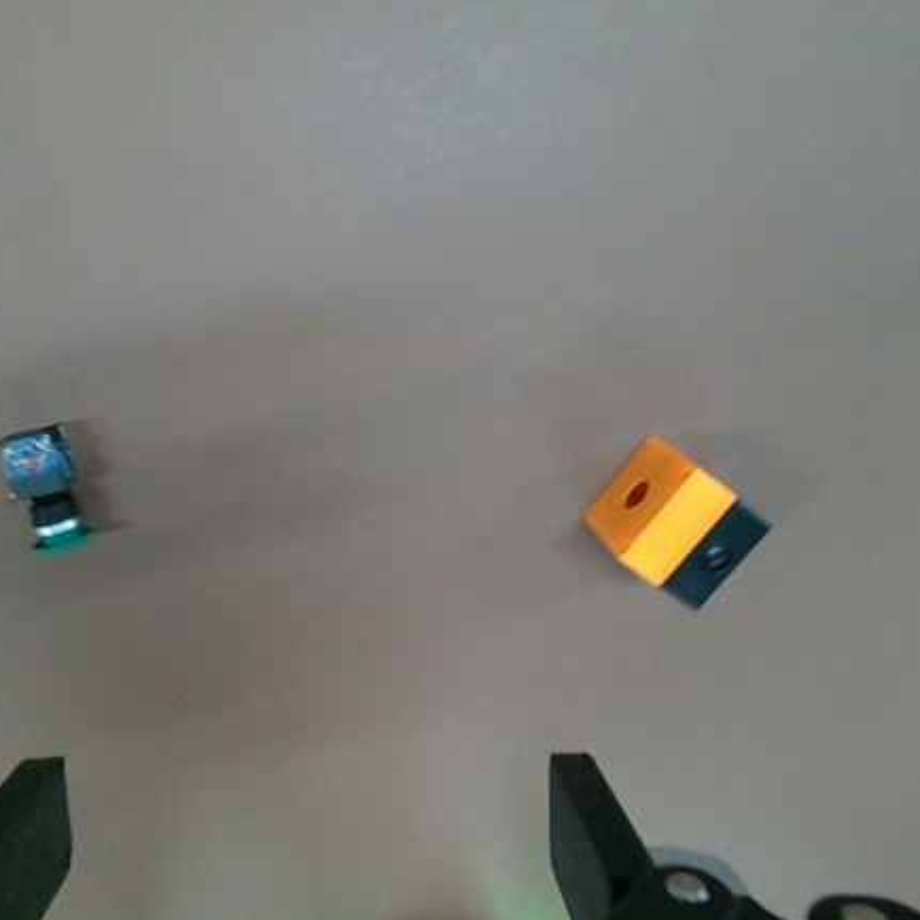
If this image were spun half a turn, would the gripper appear right of the button at pixel (45, 490)? Answer: no
Which way would a fan aimed from the button at pixel (45, 490) at the cube at pixel (673, 520) push the air, right or left as seen by the camera? Answer: right
Should someone behind the camera, looking the same way, grab the cube at pixel (673, 520) with their left or right hand to avoid reaching across their body? Answer: right
